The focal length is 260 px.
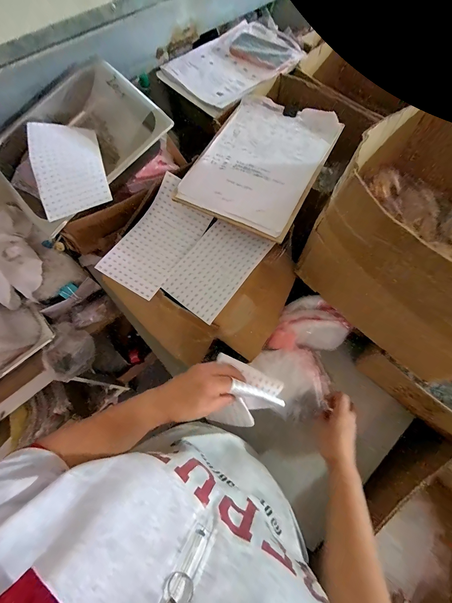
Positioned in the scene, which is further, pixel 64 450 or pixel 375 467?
pixel 375 467

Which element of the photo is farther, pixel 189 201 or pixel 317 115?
pixel 317 115

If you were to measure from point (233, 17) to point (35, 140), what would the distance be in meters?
0.704

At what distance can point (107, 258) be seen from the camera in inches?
18.70

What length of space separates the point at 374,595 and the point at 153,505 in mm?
307

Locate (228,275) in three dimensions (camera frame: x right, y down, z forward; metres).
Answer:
(0.005, -0.046, 0.461)

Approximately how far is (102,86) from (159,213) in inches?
12.70

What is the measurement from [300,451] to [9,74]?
3.069ft

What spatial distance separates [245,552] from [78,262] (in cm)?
73.1

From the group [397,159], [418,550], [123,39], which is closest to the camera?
[397,159]

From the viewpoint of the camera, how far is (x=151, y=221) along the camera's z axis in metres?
0.513

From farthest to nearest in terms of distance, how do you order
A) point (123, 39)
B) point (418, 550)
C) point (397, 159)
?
point (123, 39) → point (418, 550) → point (397, 159)

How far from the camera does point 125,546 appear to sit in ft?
0.686

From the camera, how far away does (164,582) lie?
0.202 metres

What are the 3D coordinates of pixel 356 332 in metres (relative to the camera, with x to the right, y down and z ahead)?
(0.284, 0.069, 0.560)

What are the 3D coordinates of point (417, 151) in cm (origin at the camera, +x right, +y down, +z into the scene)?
(32.7, -25.7, 43.9)

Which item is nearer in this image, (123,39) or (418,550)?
(418,550)

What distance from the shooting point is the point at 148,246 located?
1.639 ft

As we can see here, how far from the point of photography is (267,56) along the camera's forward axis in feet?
2.123

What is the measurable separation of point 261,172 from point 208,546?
0.556 meters

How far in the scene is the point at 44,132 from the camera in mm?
522

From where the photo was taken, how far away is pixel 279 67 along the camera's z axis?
62.5cm

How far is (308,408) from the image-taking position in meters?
0.555
